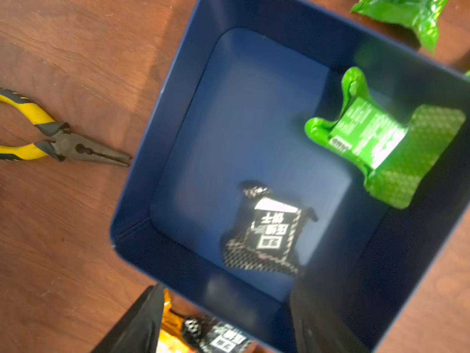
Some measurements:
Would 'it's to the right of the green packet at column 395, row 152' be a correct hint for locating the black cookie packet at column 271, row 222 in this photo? no
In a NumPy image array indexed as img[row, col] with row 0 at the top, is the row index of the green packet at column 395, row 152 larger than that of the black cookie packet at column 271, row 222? no
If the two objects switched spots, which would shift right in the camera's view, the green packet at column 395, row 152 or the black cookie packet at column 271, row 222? the black cookie packet
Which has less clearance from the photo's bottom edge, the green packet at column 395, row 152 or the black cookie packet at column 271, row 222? the black cookie packet
